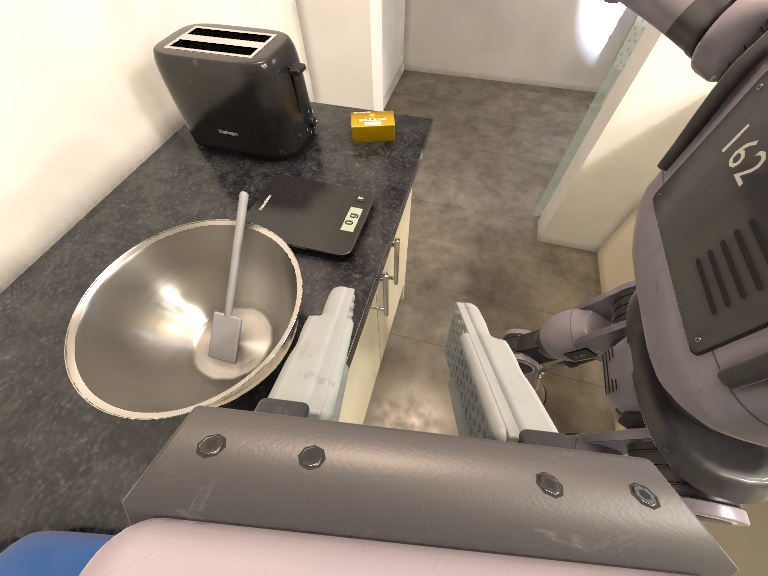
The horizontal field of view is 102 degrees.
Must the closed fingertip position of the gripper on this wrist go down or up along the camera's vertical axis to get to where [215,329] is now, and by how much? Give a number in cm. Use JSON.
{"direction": "down", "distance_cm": 4.3}

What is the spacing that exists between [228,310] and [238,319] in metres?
0.019

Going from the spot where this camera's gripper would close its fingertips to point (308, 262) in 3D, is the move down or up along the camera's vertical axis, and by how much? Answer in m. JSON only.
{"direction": "up", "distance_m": 0.060}

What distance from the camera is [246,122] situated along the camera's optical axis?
0.633 meters

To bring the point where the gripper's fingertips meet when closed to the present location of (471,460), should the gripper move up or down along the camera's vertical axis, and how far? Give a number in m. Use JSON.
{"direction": "down", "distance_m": 0.017}

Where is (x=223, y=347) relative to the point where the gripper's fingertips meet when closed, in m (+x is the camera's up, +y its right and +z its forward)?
(-0.068, -0.235, 0.292)

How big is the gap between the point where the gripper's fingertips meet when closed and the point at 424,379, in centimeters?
125.2

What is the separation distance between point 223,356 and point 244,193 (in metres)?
0.228

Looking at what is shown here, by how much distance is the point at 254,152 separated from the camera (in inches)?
27.20

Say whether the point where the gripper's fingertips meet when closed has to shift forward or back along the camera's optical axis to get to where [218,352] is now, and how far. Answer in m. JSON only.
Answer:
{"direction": "forward", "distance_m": 0.294}

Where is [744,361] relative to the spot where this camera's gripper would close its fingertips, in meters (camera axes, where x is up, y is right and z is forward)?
(-0.040, 0.264, 0.085)

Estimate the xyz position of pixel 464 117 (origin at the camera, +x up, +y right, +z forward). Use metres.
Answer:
(1.305, 0.616, 2.407)

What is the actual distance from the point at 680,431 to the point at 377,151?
2.379ft

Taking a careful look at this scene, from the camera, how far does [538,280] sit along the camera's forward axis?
62.95 inches

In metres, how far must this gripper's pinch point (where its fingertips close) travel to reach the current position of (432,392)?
1.244

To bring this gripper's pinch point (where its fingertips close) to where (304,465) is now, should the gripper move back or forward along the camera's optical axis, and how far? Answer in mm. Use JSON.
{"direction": "back", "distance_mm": 98}

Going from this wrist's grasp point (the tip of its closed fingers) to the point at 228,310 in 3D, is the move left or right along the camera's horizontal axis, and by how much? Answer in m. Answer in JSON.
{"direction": "left", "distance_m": 0.224}

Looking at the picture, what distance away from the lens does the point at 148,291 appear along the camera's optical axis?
43.7cm

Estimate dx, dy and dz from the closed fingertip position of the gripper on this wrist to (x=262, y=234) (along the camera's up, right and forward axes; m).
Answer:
(0.088, -0.174, 0.276)

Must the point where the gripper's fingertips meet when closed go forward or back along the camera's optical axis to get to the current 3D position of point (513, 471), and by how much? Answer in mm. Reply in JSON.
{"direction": "back", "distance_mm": 94}
